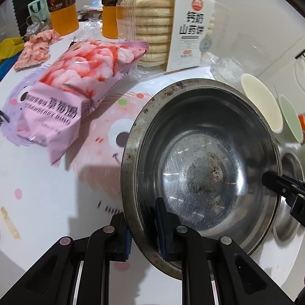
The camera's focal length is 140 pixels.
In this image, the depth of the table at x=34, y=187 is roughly 14 centimeters.
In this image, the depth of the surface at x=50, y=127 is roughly 11 centimeters.
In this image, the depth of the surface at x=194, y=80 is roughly 11 centimeters.
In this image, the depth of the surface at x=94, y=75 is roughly 12 centimeters.
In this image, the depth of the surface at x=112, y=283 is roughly 13 centimeters.
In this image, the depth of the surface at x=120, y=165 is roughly 17 centimeters.
